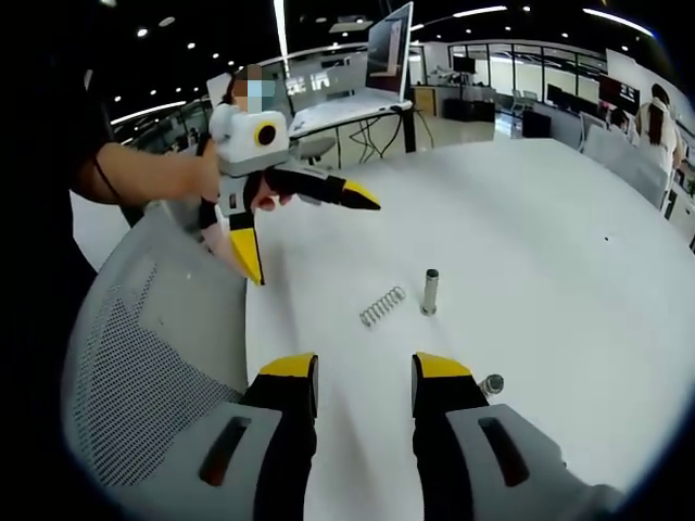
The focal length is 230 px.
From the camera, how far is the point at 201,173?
0.219m

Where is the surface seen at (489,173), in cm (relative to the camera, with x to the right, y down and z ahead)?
(29.8, -19.1, 43.6)

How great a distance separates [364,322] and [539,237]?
293 millimetres

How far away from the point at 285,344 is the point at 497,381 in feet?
0.664

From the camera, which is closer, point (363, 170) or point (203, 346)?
point (203, 346)

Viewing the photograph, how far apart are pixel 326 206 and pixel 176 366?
13.91 inches

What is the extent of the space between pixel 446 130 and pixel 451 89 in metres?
1.411

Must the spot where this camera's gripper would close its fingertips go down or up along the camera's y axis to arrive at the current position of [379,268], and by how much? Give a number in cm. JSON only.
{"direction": "up", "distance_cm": 4.8}

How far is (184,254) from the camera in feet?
0.741

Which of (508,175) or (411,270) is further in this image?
(508,175)

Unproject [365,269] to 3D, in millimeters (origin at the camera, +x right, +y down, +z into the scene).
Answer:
(9, 16, 287)

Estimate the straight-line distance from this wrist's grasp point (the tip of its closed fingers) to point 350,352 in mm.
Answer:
90

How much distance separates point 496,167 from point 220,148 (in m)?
0.559

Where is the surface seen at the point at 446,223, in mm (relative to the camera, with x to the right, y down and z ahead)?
(135, -52, 329)

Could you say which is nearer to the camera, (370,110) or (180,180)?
(180,180)

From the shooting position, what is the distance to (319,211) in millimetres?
412

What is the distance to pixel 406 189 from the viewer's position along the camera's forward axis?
421 millimetres

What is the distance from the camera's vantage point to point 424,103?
381.3cm

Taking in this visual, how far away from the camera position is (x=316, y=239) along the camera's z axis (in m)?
0.349

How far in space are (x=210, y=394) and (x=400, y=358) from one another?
0.195 m

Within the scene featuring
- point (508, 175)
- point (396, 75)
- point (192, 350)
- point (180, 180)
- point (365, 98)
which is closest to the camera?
point (192, 350)

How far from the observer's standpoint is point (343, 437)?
0.148m

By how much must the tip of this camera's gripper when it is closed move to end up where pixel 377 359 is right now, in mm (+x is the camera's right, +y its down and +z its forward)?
(14, 34, 73)

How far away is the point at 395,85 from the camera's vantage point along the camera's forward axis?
0.379 metres

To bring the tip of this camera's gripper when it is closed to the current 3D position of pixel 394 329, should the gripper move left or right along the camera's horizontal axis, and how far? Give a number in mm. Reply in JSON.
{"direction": "right", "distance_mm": 33}

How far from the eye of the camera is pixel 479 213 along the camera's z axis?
33.5 centimetres

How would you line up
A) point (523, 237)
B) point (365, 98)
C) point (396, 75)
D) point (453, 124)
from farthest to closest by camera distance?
1. point (453, 124)
2. point (365, 98)
3. point (396, 75)
4. point (523, 237)
